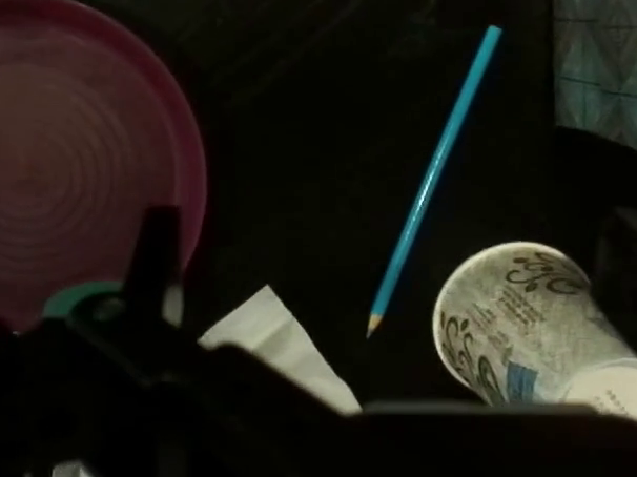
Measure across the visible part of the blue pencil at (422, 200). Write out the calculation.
True size ≈ 17.3 cm
Endpoints: (367, 333), (495, 26)
Apparent size = √((495 - 367)² + (333 - 26)²) = 333 px
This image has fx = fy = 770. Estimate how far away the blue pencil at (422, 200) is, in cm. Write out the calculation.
Distance from the camera = focal length × true size / apparent size = 770 × 17.3 / 333 = 40.0 cm
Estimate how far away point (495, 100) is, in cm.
39.4
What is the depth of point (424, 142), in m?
0.397
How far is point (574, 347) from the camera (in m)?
0.315
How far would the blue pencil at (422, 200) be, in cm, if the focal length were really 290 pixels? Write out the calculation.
Distance from the camera = focal length × true size / apparent size = 290 × 17.3 / 333 = 15.1 cm
